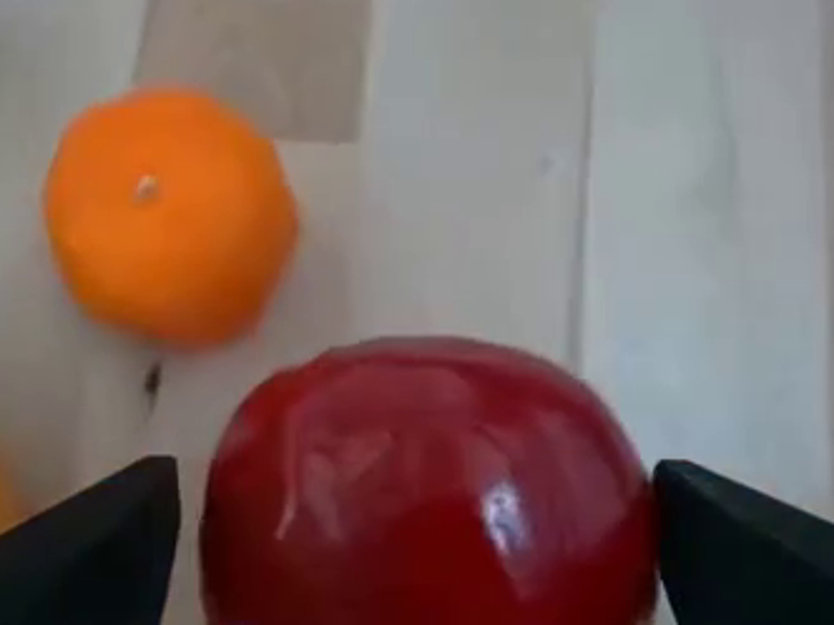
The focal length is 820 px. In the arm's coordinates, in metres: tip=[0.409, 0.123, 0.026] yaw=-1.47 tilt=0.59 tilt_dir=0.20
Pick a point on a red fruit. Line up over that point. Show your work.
Red fruit: at (430, 525)
Where the gripper would land: (418, 490)
Error right in the image ≈ 0.000 m
Error up in the image ≈ -0.005 m
Image right, in the arm's axes = (cos(yaw), sin(yaw)) = (cos(-1.47), sin(-1.47)) = (0.101, -0.995)
Image up, in the arm's axes = (-sin(yaw), cos(yaw)) = (0.995, 0.101)
Move = error right × image right + error up × image up = 0.000 × (0.101, -0.995) + (-0.005) × (0.995, 0.101) = (-0.005, -0.001) m
New position = tip + move = (0.409, 0.123) + (-0.005, -0.001) = (0.404, 0.122) m
Distance to move = √((-0.005)² + (-0.001)²) = 0.005 m
Lined up to begin with (within 0.02 m)? 0.005 < 0.02, so yes
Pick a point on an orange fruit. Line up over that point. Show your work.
Orange fruit: at (169, 202)
Where the gripper would land: (418, 490)
Error right in the image ≈ -0.036 m
Error up in the image ≈ 0.043 m
Image right, in the arm's axes = (cos(yaw), sin(yaw)) = (cos(-1.47), sin(-1.47)) = (0.101, -0.995)
Image up, in the arm's axes = (-sin(yaw), cos(yaw)) = (0.995, 0.101)
Move = error right × image right + error up × image up = -0.036 × (0.101, -0.995) + 0.043 × (0.995, 0.101) = (0.039, 0.040) m
New position = tip + move = (0.409, 0.123) + (0.039, 0.040) = (0.448, 0.163) m
Distance to move = √(0.039² + 0.040²) = 0.056 m
Lined up to begin with (within 0.02 m)? 0.056 ≥ 0.02, so no
